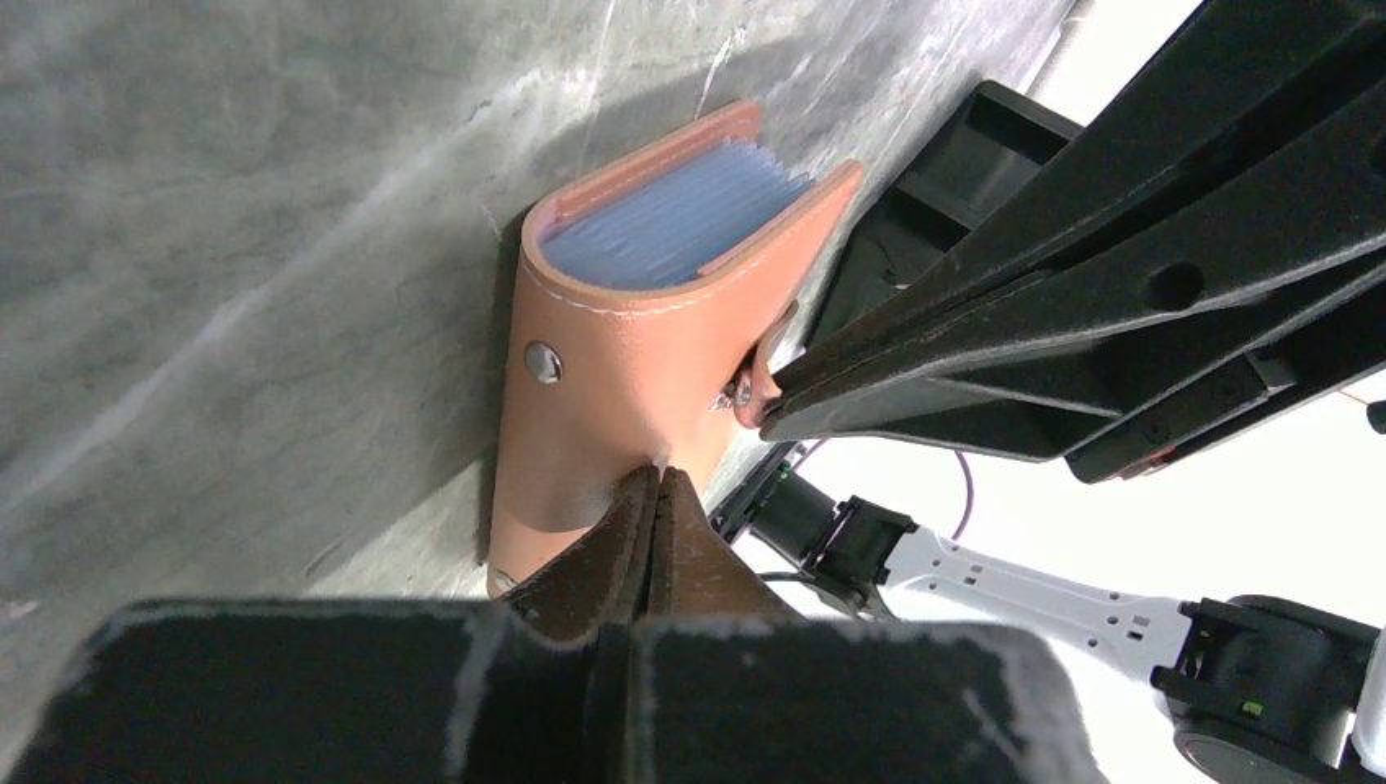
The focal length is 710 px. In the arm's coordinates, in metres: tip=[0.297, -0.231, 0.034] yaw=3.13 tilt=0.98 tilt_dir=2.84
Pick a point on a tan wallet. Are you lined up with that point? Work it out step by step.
Tan wallet: at (638, 366)
Going straight down, the gripper lands at: (561, 410)
Error right in the image ≈ 0.000 m
Error up in the image ≈ 0.047 m
Image right, in the arm's axes = (cos(yaw), sin(yaw)) = (cos(3.13), sin(3.13)) = (-1.000, 0.012)
Image up, in the arm's axes = (-sin(yaw), cos(yaw)) = (-0.012, -1.000)
Move = error right · image right + error up · image up = 0.000 · (-1.000, 0.012) + 0.047 · (-0.012, -1.000) = (-0.001, -0.047) m
New position = tip + move = (0.297, -0.231) + (-0.001, -0.047) = (0.296, -0.278) m
Distance to move = √((-0.001)² + (-0.047)²) = 0.047 m
Lined up (within 0.02 m)? 0.047 ≥ 0.02, so no
